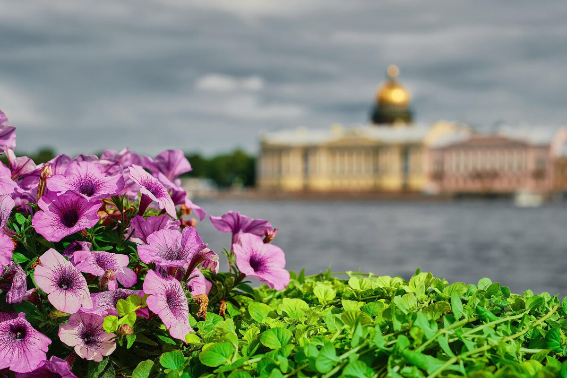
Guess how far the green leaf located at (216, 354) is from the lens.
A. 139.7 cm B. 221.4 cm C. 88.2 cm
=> C
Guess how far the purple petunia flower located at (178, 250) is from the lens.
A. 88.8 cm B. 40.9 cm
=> A
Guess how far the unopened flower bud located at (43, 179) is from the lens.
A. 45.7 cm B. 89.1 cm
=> B
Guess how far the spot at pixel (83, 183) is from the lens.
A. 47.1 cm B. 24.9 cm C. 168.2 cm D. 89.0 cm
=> D
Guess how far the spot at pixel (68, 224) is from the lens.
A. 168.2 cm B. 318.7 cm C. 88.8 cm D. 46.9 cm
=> C
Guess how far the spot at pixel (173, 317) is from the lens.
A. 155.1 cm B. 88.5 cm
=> B
